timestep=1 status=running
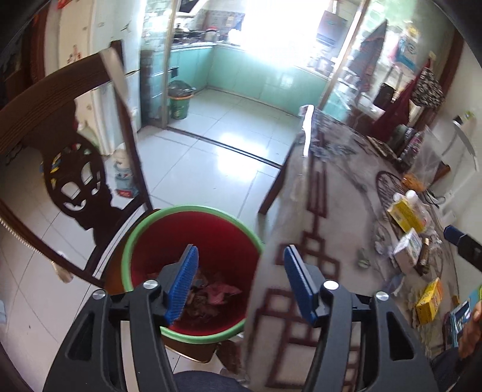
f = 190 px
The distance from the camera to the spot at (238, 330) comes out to 218 mm.
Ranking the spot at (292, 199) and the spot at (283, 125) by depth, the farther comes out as the spot at (283, 125).
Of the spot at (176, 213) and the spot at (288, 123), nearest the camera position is the spot at (176, 213).
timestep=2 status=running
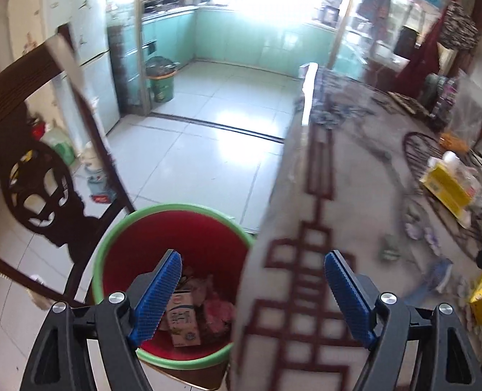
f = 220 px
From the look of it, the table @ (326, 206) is 271 mm from the camera.
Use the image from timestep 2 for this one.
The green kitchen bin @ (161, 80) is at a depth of 1584 mm.
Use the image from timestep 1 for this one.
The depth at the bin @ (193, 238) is 379 mm.
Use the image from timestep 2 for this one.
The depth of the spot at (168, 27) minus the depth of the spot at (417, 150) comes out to 1222 mm.
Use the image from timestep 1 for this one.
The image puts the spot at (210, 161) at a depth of 1435 mm.
